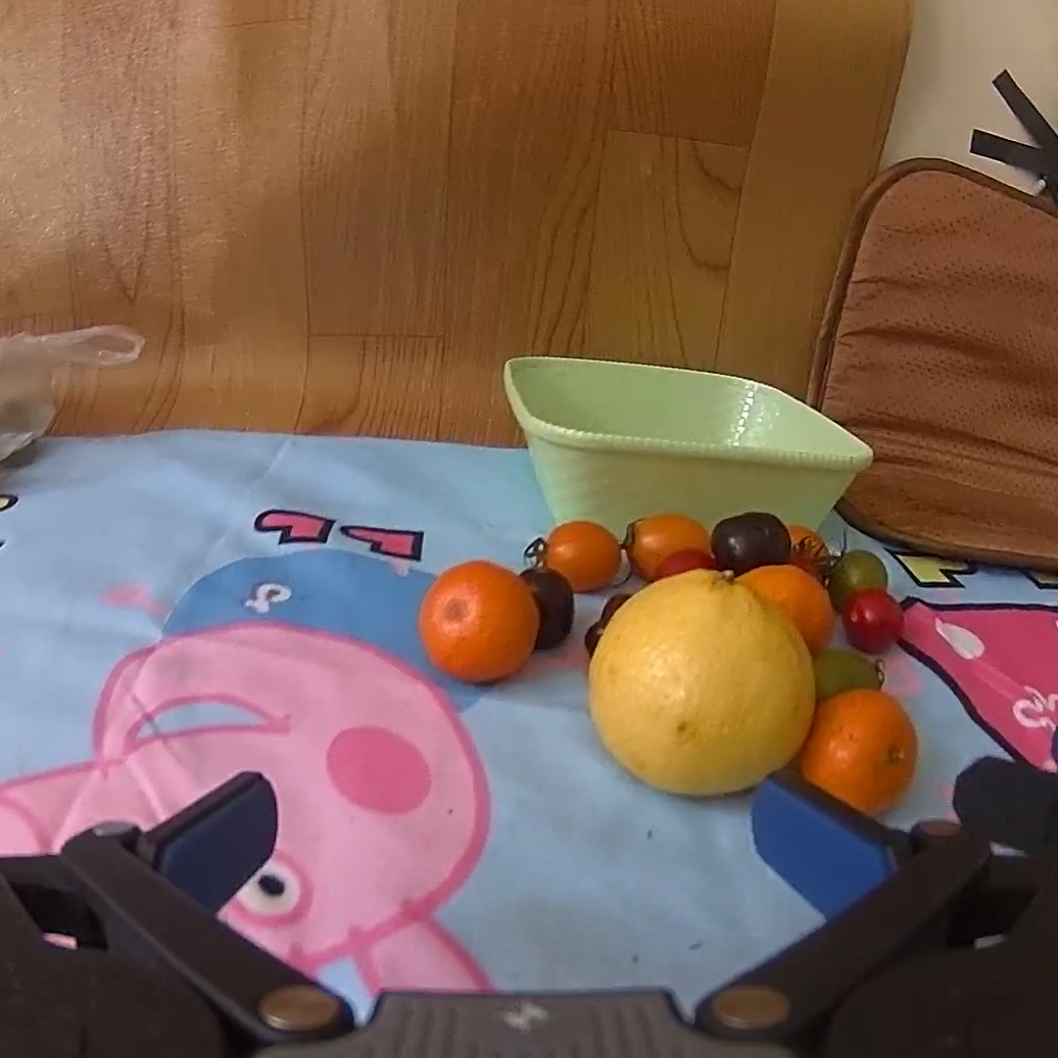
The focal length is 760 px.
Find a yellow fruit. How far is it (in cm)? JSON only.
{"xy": [701, 673], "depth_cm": 18.7}
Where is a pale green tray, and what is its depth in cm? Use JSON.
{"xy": [627, 442], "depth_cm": 30.2}
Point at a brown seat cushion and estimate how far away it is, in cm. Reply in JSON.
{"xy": [1013, 359], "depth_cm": 43.6}
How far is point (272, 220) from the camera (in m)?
0.407
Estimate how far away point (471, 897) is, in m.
0.177
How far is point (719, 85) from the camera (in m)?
0.353
